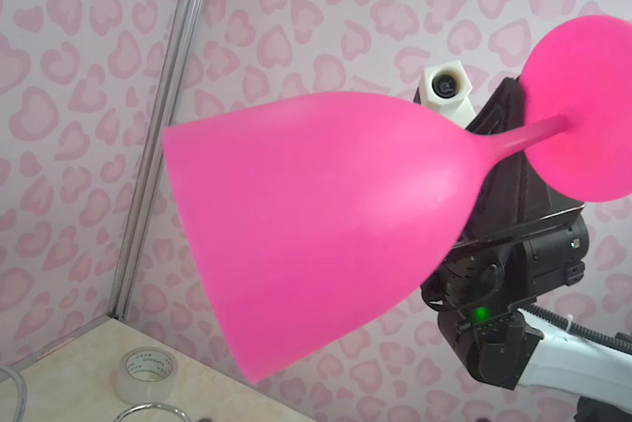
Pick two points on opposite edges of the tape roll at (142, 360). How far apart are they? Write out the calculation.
Physical size: about 10.1 cm
Edges: (141, 347), (147, 402)
Size in the image = sqrt((147 - 141)^2 + (402 - 347)^2) = 55 px
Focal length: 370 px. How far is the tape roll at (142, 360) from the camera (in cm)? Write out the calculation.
Distance from the camera = focal length * physical size / size in the image = 370 * 10.1 / 55 = 67.9 cm
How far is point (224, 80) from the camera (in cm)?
74.7
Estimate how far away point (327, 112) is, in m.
0.11
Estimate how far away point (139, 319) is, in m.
0.87
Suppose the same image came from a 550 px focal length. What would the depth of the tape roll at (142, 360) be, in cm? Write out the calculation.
Distance from the camera = focal length * physical size / size in the image = 550 * 10.1 / 55 = 101.0 cm
